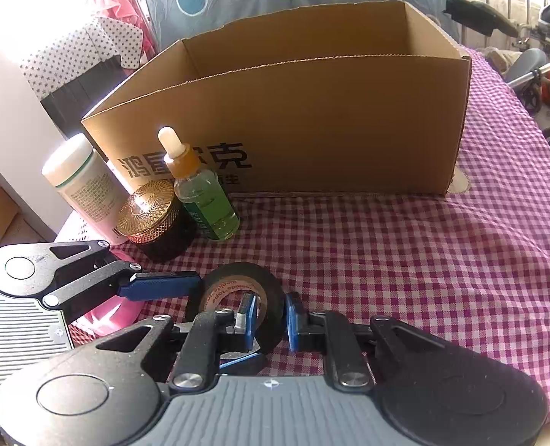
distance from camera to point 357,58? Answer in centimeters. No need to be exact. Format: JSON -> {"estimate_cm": 13}
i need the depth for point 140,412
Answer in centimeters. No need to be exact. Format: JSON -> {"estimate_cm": 4}
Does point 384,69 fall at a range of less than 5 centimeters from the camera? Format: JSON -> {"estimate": false}
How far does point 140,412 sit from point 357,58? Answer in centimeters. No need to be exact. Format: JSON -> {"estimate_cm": 17}
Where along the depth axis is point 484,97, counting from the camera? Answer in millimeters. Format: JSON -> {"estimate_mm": 256}
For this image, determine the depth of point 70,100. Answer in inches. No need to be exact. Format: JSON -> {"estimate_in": 32}
